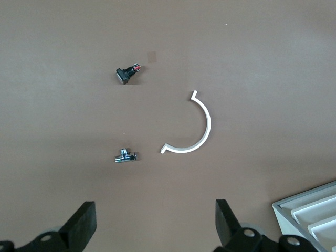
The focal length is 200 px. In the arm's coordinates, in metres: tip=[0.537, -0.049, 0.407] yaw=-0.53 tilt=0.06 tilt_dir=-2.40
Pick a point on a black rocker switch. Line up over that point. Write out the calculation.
Black rocker switch: at (125, 74)
Spot straight below the gripper: (168, 129)
Error right in the picture ≈ -0.106 m
Error up in the picture ≈ 0.150 m
Picture right, in the arm's axes = (cos(yaw), sin(yaw)) = (cos(-0.53), sin(-0.53)) = (0.863, -0.506)
Picture up, in the arm's axes = (-sin(yaw), cos(yaw)) = (0.506, 0.863)
Move = error right · picture right + error up · picture up = -0.106 · (0.863, -0.506) + 0.150 · (0.506, 0.863) = (-0.016, 0.183) m
Target = tip + move = (0.537, -0.049) + (-0.016, 0.183) = (0.521, 0.134) m
Distance to move = √((-0.016)² + 0.183²) = 0.184 m
Lined up before moving (within 0.02 m)? 0.184 ≥ 0.02, so no
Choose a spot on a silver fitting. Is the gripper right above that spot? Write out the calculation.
Silver fitting: at (124, 155)
Spot straight below the gripper: (168, 129)
Error right in the picture ≈ -0.125 m
Error up in the picture ≈ -0.071 m
Picture right, in the arm's axes = (cos(yaw), sin(yaw)) = (cos(-0.53), sin(-0.53)) = (0.863, -0.506)
Picture up, in the arm's axes = (-sin(yaw), cos(yaw)) = (0.506, 0.863)
Move = error right · picture right + error up · picture up = -0.125 · (0.863, -0.506) + (-0.071) · (0.506, 0.863) = (-0.144, 0.002) m
Target = tip + move = (0.537, -0.049) + (-0.144, 0.002) = (0.393, -0.047) m
Distance to move = √((-0.144)² + 0.002²) = 0.144 m
Lined up (within 0.02 m)? 0.144 ≥ 0.02, so no
